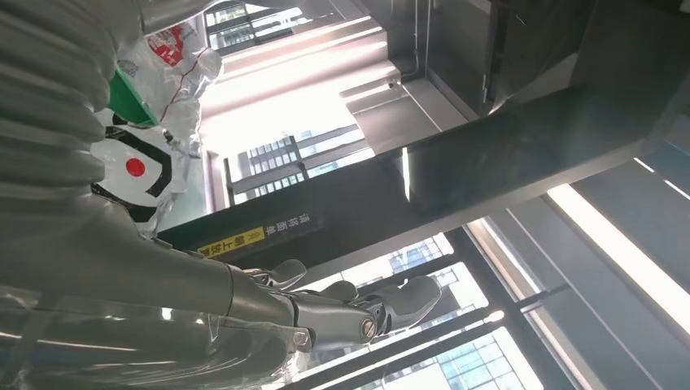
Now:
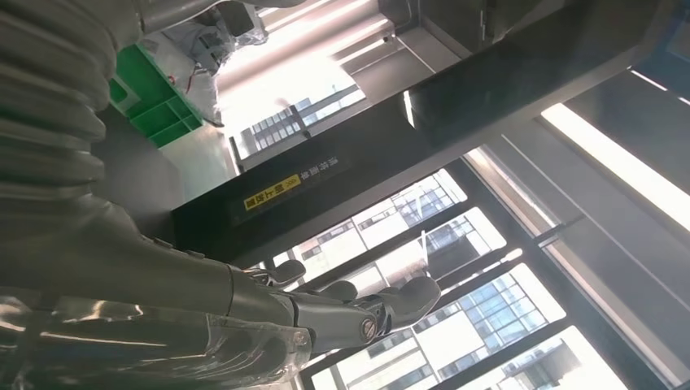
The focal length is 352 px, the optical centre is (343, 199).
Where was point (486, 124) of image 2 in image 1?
[479, 201]
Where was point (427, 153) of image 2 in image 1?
[411, 224]
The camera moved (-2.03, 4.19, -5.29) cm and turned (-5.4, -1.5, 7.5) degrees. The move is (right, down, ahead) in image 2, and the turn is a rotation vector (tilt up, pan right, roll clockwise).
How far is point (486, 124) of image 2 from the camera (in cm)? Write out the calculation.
Match in image 1: (479, 201)
Lens distortion: small
With the camera's turn undone = (479, 201) rotated by (5.4, 1.5, -7.5) degrees = (487, 149)
Parallax in y = 149 − 124 = 25 px
Pixels from centre = 149 − 199 = -50 px
Depth = (focal length × move down − pixels from centre × move ahead) ÷ parallax = (352 × 4.19 − (-50) × (-5.29)) ÷ 25 = (1474.88 − 264.5) ÷ 25 = 1210.38 ÷ 25 = 48.4 cm
